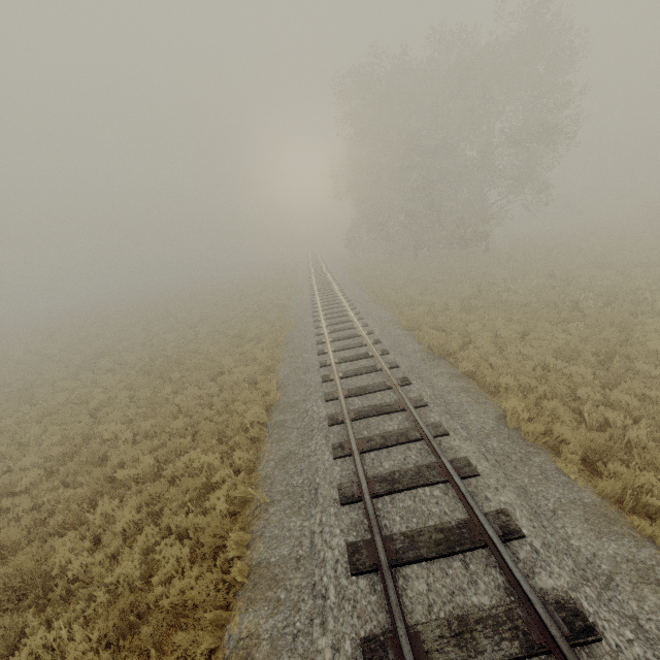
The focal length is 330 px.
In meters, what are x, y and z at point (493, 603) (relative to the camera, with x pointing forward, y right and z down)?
(3.94, 1.95, 3.27)

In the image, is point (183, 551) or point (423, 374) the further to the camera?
point (423, 374)

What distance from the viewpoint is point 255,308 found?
82.7ft

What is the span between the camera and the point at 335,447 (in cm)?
718

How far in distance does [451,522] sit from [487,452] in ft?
6.58

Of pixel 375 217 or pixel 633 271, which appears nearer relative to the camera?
pixel 633 271

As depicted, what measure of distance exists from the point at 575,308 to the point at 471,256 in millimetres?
18384

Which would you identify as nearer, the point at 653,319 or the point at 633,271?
the point at 653,319

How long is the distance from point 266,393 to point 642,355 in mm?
11149

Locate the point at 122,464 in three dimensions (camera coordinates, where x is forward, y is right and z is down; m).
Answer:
(9.21, -5.80, 3.76)

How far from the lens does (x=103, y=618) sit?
5.09m

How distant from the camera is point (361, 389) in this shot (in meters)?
9.44

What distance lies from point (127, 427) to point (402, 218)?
25.5 meters

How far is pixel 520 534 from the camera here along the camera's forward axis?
4621mm

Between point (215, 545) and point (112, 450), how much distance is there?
5.66 metres

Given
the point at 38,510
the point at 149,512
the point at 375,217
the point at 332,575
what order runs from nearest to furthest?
the point at 332,575 → the point at 149,512 → the point at 38,510 → the point at 375,217

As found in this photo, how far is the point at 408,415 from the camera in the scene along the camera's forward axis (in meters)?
7.93

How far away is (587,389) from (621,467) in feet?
9.08

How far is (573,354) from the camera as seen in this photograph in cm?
970

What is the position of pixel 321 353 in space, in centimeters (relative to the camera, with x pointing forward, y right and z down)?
(1275, -34, 90)

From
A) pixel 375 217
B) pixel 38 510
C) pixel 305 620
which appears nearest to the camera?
pixel 305 620

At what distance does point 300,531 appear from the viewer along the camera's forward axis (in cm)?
555

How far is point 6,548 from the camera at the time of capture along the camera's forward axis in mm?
6566
